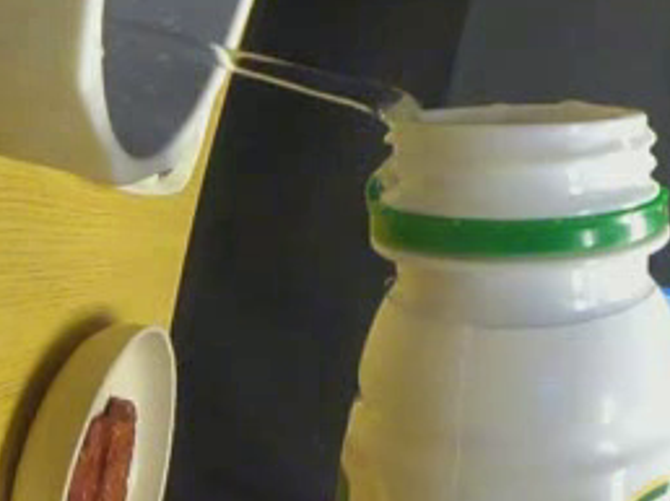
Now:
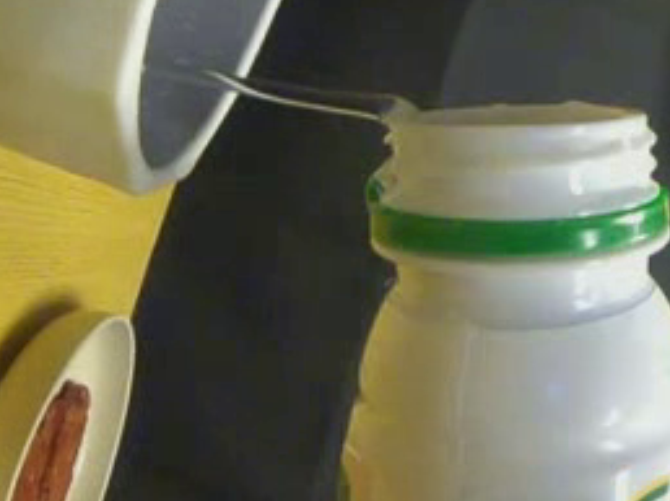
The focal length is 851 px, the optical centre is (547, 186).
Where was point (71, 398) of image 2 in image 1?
[115, 413]
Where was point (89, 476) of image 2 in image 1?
[143, 490]
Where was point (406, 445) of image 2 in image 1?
moved
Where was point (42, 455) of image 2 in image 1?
[92, 472]
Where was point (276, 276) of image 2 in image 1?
[312, 272]
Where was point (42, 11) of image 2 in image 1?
[1, 13]
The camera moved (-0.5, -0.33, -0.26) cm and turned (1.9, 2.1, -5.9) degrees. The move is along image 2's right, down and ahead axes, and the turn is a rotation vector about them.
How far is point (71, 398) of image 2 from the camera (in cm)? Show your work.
Same point in image 1: (115, 413)
Lens distortion: too large to triangulate
Depth by eye ≈ 35.8 cm
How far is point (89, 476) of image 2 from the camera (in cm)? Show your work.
Same point in image 1: (143, 490)
Lens distortion: too large to triangulate
Depth by eye ≈ 38.4 cm
